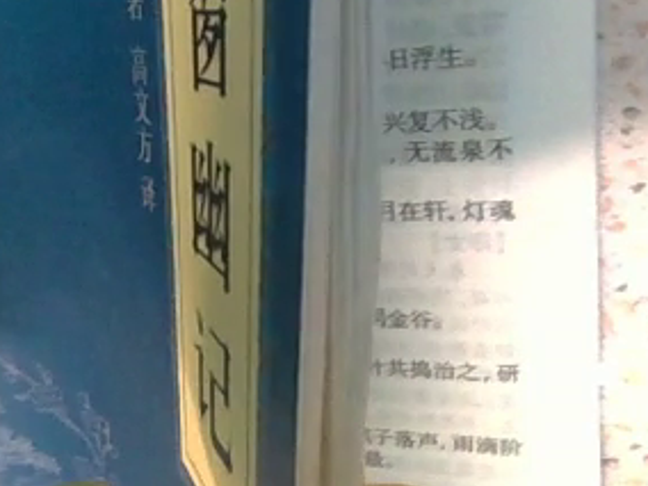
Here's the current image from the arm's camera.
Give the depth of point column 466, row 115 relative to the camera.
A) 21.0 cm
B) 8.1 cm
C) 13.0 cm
C)
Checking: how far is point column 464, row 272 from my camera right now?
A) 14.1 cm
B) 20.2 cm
A)
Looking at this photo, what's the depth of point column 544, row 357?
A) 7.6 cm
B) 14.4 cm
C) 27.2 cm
B)
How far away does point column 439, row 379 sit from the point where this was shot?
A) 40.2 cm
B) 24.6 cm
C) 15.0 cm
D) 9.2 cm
C)
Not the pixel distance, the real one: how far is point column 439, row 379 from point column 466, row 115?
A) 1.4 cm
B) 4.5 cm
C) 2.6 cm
B)
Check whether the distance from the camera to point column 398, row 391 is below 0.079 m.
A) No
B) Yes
A)
